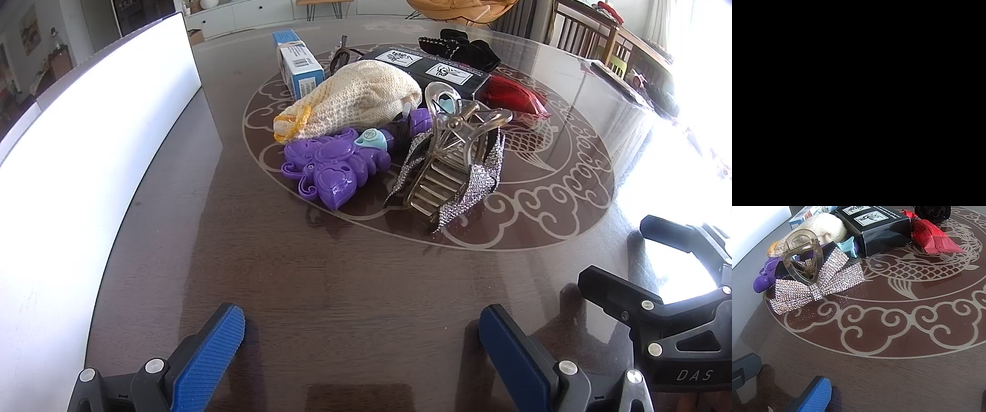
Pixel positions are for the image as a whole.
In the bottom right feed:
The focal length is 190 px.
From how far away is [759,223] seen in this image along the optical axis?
316 millimetres

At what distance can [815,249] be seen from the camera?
0.501ft

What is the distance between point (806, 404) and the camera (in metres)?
0.09

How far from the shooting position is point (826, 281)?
161 millimetres

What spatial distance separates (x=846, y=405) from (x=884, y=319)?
7.0 centimetres

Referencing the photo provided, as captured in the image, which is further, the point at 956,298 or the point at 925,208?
the point at 925,208

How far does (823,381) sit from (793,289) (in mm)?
81

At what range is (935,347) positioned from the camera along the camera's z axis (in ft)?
0.40

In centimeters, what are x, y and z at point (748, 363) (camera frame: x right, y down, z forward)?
(-8.9, 3.9, 12.7)

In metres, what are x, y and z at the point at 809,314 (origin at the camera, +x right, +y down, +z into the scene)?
(-0.044, 0.005, 0.167)

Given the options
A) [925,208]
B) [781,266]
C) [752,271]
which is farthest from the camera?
[752,271]

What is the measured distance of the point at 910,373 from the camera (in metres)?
0.11

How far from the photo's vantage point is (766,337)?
16.3 centimetres

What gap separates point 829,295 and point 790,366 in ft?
0.24

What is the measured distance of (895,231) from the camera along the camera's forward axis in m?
0.19

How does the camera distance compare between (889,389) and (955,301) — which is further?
(955,301)

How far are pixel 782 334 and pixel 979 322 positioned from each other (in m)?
0.17
